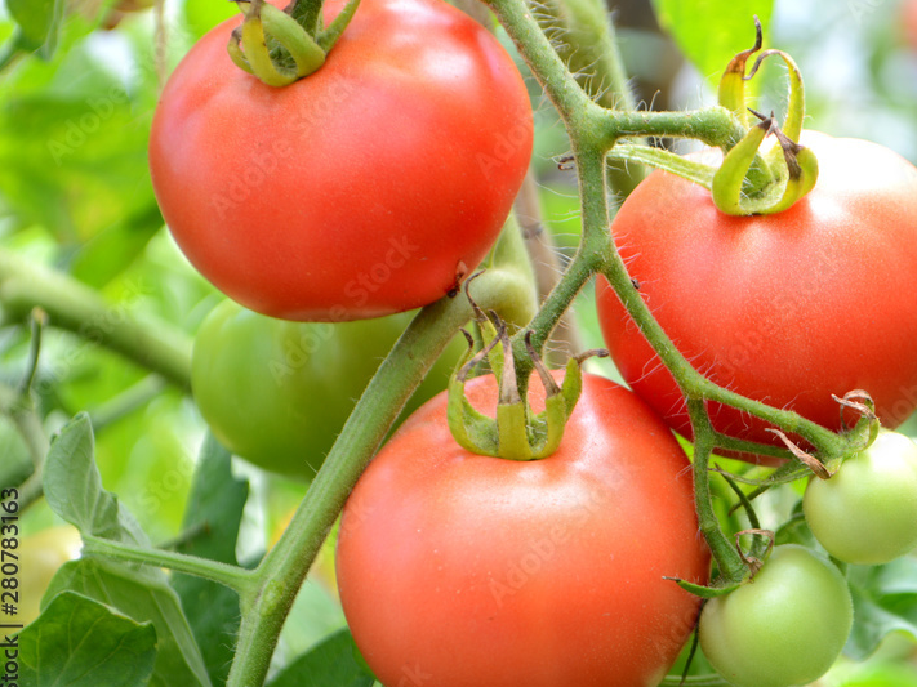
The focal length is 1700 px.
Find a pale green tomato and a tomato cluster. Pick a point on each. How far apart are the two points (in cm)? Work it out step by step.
Pale green tomato: at (779, 623), depth: about 30.6 cm
Tomato cluster: at (615, 486), depth: about 31.0 cm
Offset across the image: about 3.8 cm
Depth offset = 31.0 - 30.6 = 0.4 cm
Straight-line distance = sqrt(offset across the image^2 + depth offset^2) = sqrt(3.8^2 + 0.4^2) = 3.8 cm
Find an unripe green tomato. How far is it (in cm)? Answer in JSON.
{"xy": [292, 380], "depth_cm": 38.6}
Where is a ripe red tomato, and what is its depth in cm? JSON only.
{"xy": [345, 164], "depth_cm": 30.8}
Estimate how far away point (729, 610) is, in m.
0.311
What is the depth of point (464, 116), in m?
0.314
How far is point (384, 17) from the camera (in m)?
0.319
